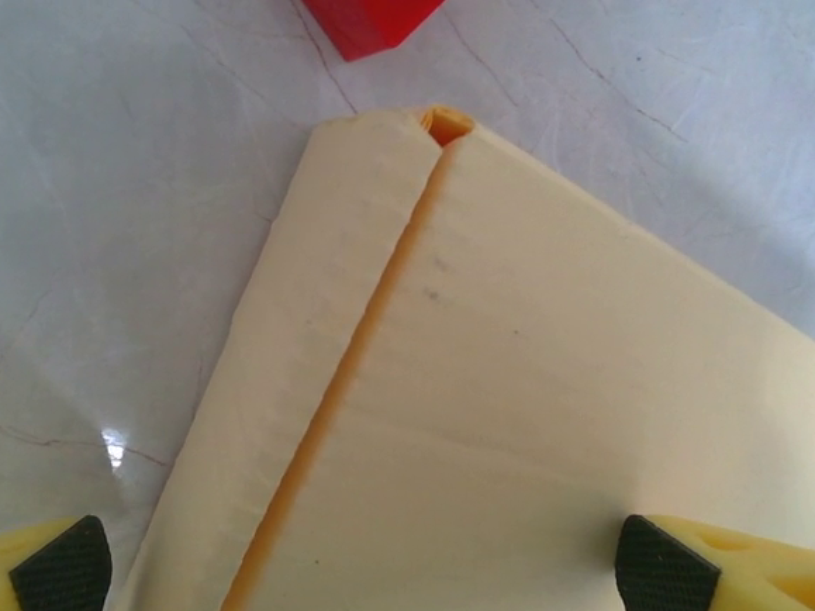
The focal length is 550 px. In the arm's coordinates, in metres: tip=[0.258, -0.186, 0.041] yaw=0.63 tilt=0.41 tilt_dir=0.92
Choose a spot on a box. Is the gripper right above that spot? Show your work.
Box: at (520, 406)
Spot straight below the gripper: (361, 546)
Offset right in the picture ≈ 0.025 m
Offset up in the picture ≈ 0.024 m
Picture right, in the arm's axes = (cos(yaw), sin(yaw)) = (cos(0.63), sin(0.63)) = (0.808, 0.589)
Picture up, in the arm's axes = (-sin(yaw), cos(yaw)) = (-0.589, 0.808)
Move = offset right × picture right + offset up × picture up = 0.025 × (0.808, 0.589) + 0.024 × (-0.589, 0.808) = (0.006, 0.034) m
Target = tip + move = (0.258, -0.186) + (0.006, 0.034) = (0.264, -0.152) m
Length of the move = √(0.006² + 0.034²) = 0.035 m
Lined up (within 0.02 m)? 0.035 ≥ 0.02, so no
